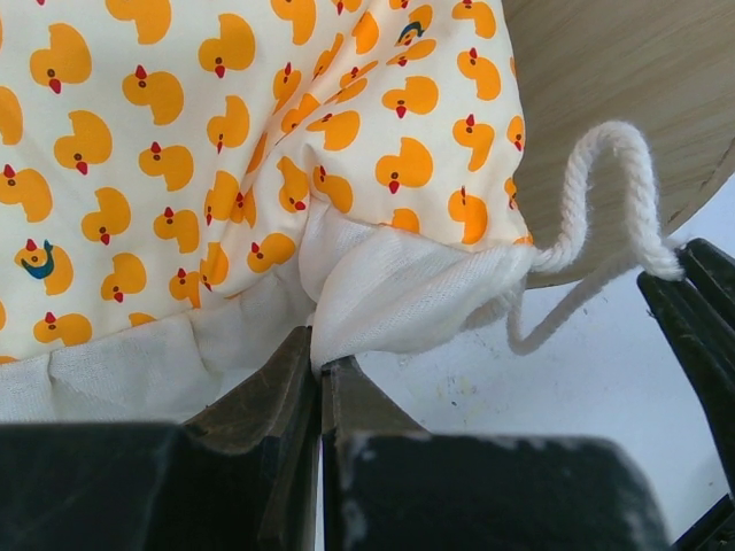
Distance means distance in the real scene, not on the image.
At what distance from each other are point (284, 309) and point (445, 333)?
59mm

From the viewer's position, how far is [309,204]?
0.149 metres

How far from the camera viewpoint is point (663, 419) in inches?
17.76

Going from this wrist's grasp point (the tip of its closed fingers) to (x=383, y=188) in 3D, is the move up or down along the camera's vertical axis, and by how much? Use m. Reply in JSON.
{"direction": "up", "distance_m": 0.043}

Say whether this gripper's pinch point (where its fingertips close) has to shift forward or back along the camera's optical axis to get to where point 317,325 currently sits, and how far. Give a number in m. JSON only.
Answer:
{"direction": "back", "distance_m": 0.023}

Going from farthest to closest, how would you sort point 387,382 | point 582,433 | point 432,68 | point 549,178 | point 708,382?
point 582,433
point 387,382
point 549,178
point 432,68
point 708,382

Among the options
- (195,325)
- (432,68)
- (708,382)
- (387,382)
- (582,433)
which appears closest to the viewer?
(708,382)

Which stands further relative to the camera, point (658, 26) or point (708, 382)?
point (658, 26)

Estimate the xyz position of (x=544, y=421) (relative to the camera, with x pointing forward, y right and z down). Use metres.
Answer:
(0.397, 0.139, 0.115)

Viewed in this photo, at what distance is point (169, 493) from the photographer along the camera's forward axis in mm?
35

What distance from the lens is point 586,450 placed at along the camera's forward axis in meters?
0.033

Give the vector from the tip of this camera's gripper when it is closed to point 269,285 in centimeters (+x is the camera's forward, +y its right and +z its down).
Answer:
(1.7, -1.9, -1.5)

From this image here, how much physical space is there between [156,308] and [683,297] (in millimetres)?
157

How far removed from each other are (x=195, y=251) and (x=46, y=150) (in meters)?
0.052

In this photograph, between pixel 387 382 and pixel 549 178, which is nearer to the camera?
pixel 549 178

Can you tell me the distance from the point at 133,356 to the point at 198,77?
0.094m

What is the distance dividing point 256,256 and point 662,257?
0.113 meters

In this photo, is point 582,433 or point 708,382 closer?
point 708,382

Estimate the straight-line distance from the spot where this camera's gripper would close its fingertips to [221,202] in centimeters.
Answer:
5.3

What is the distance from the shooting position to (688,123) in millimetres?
174

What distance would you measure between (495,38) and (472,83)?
2.1cm

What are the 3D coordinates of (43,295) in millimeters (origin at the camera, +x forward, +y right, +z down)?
(148, -101, 6)

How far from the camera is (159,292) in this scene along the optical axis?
0.166m

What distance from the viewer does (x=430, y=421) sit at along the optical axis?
0.355 meters

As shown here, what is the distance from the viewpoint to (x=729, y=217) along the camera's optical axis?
52.8 cm

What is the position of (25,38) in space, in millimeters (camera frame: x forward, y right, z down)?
(122, -88, -61)

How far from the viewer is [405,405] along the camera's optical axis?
1.145 feet
